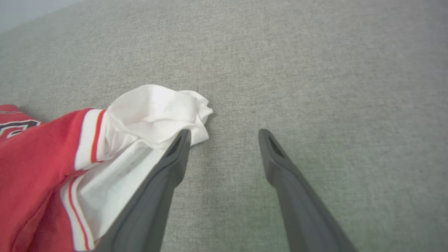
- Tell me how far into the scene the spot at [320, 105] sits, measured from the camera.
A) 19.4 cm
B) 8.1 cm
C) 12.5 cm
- C
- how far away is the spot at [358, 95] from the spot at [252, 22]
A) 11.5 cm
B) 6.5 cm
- A
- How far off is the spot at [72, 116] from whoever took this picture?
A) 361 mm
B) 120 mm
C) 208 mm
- B
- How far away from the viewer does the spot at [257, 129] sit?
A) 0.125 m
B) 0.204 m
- A
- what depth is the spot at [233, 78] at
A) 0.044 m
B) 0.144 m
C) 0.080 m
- B
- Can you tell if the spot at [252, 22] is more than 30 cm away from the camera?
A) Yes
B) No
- B
